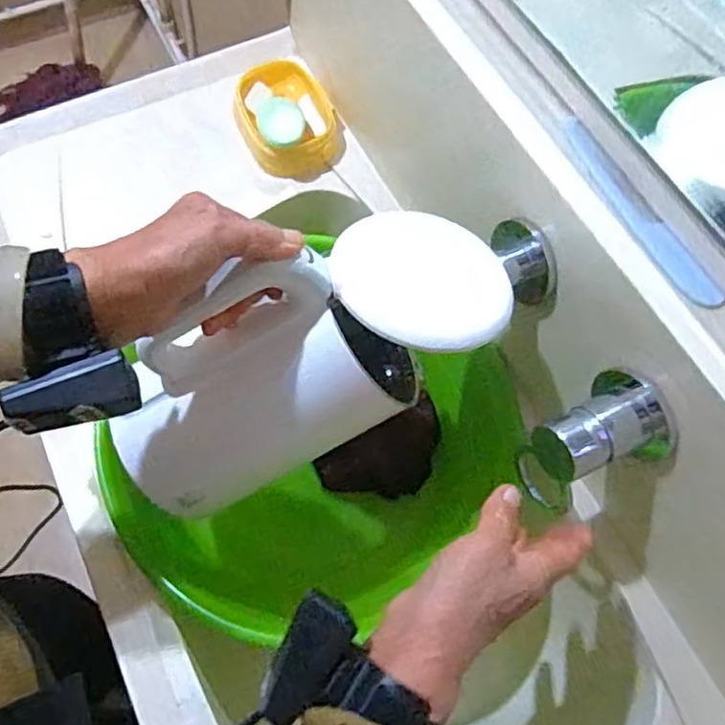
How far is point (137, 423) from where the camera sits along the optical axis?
19.56 inches

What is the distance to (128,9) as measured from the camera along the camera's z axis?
5.763ft

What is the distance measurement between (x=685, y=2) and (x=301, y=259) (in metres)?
0.71

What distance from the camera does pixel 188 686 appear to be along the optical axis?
0.48 metres

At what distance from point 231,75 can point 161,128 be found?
100 millimetres

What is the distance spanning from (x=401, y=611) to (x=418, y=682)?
0.132ft

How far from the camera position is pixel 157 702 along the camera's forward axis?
472mm

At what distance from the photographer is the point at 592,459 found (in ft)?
1.53

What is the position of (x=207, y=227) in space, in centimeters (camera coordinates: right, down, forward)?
(-9.3, -7.9, 37.5)

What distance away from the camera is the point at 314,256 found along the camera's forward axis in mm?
433

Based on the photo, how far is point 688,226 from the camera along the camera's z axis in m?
0.45

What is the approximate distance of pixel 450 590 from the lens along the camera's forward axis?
379mm

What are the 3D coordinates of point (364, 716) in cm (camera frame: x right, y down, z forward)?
(-0.2, 18.2, 34.0)

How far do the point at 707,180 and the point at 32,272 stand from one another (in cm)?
48.9

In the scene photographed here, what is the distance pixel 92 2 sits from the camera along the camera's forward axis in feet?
5.69

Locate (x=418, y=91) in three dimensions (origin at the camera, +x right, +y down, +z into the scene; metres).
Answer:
(0.055, -0.295, 0.718)

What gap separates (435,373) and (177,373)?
0.952 feet

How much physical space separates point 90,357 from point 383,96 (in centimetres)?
51.9
